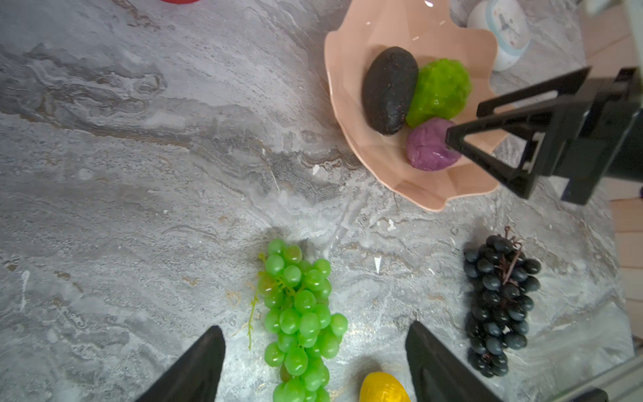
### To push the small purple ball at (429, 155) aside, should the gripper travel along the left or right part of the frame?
Right.

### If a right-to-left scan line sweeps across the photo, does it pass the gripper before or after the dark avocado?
After.

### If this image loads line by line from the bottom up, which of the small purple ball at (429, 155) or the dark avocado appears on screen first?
The small purple ball.

